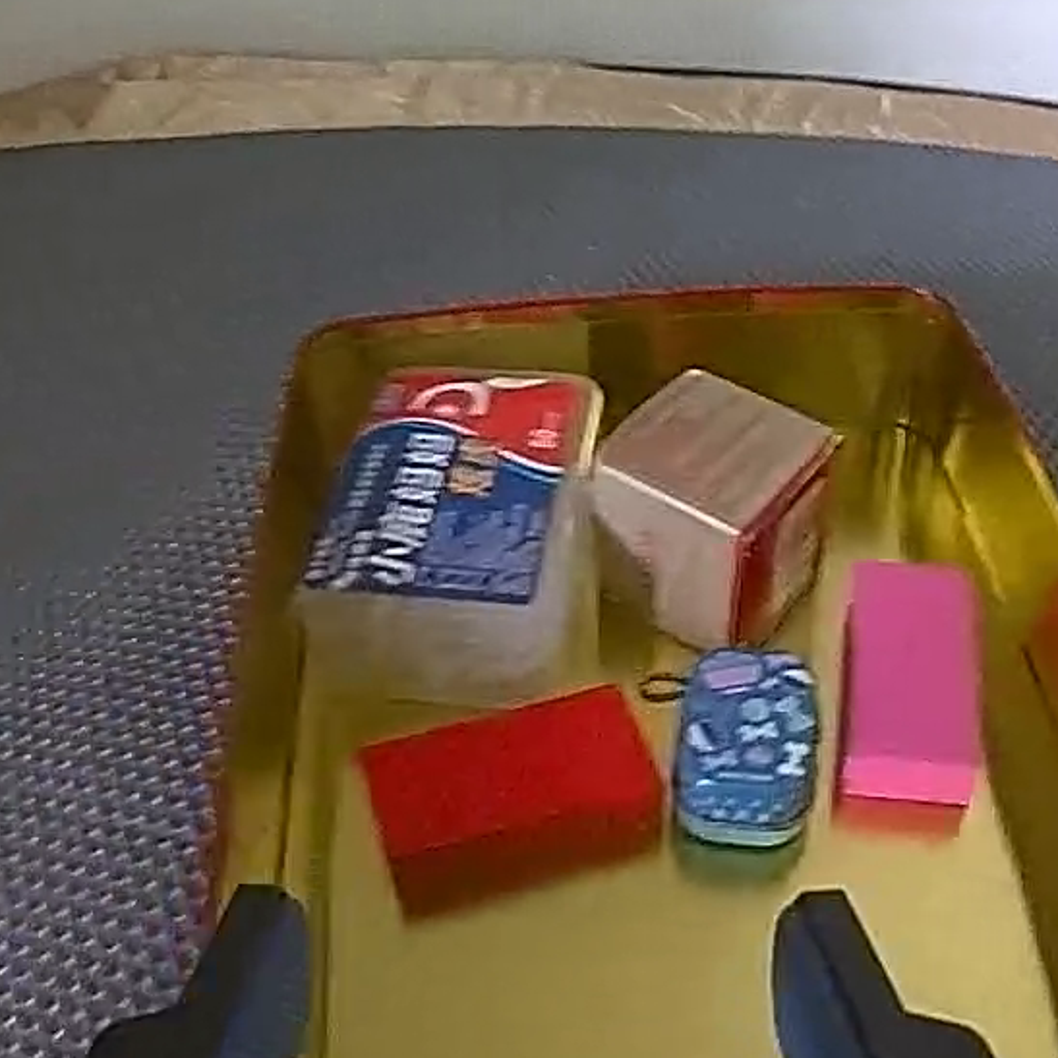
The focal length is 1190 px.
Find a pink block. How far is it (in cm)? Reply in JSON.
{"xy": [911, 693], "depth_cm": 24.6}
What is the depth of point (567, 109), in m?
0.497
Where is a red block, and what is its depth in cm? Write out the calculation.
Location: (507, 795)
Edges: (377, 830), (653, 760)
Size in pixels = sqrt((653 - 377)^2 + (830 - 760)^2) = 285 px
Physical size ≈ 5.7 cm
Distance from the camera = focal length * physical size / size in pixels = 1190 * 5.7 / 285 = 23.8 cm
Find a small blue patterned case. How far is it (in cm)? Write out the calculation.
Location: (745, 747)
Edges: (738, 853), (754, 651)
Size in pixels = sqrt((754 - 738)^2 + (853 - 651)^2) = 203 px
Physical size ≈ 4.2 cm
Distance from the camera = focal length * physical size / size in pixels = 1190 * 4.2 / 203 = 24.6 cm
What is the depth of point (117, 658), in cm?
28.4
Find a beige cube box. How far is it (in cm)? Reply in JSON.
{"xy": [712, 499], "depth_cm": 24.7}
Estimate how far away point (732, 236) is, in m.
0.413
